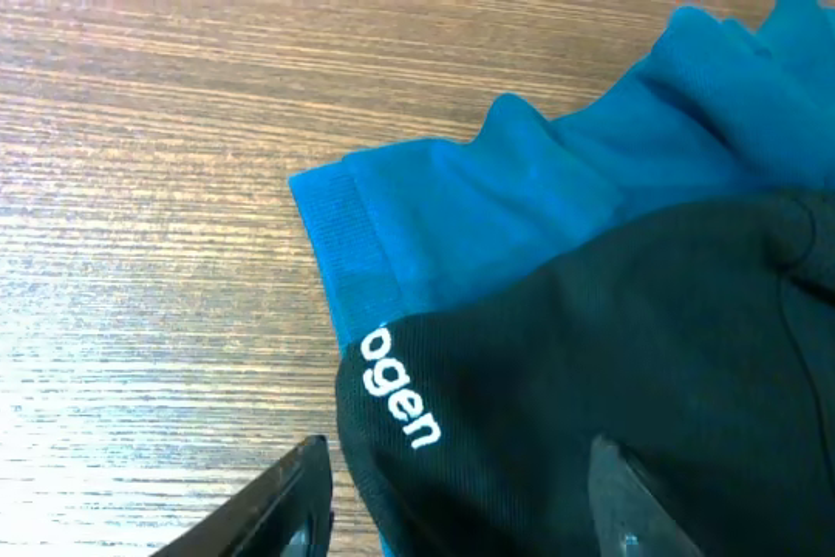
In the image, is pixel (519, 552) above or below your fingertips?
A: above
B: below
B
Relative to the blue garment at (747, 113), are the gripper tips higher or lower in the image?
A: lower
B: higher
A
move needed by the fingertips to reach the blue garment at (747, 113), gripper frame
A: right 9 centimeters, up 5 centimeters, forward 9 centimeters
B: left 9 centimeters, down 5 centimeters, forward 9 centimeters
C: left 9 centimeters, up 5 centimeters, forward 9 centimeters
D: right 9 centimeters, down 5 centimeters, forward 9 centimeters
A
